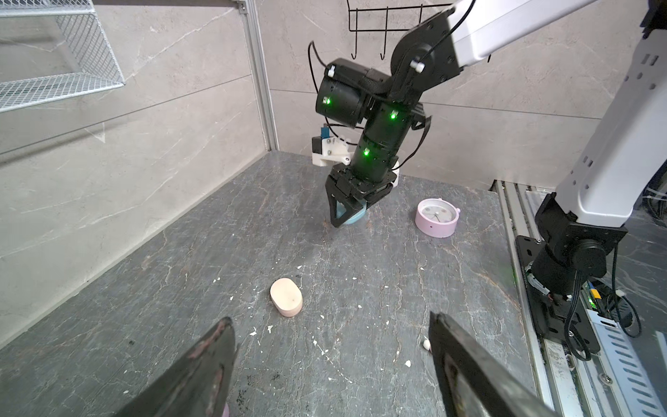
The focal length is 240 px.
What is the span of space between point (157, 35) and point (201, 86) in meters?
0.125

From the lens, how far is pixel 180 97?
552 millimetres

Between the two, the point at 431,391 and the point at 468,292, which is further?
the point at 468,292

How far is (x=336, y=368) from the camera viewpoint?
0.327 meters

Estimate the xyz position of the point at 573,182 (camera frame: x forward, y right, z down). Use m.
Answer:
(0.301, 0.308, -0.031)

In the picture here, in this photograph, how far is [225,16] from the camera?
0.613m

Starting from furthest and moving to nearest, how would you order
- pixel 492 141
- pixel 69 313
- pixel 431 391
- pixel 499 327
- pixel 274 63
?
pixel 274 63 → pixel 492 141 → pixel 69 313 → pixel 499 327 → pixel 431 391

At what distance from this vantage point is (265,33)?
0.692 meters

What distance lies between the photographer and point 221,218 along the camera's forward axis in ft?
1.862

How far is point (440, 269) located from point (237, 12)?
0.801 m

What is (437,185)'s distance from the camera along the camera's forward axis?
0.650 meters

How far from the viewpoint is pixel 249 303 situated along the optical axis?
40.1cm

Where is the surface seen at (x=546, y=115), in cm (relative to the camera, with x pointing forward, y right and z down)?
(54.4, 50.0, -20.4)

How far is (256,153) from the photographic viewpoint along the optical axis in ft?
2.764

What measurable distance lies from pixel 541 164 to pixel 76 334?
39.23 inches

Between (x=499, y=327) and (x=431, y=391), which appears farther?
(x=499, y=327)

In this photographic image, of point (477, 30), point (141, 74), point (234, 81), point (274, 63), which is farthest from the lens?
point (274, 63)

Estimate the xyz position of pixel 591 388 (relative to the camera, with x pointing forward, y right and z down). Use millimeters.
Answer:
(300, 321, 209)

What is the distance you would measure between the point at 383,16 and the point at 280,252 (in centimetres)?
57.3

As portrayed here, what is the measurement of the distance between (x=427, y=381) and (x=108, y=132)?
66.0cm

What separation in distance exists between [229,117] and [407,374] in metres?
0.720

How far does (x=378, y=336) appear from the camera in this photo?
355 mm

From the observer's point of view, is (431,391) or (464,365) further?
(431,391)
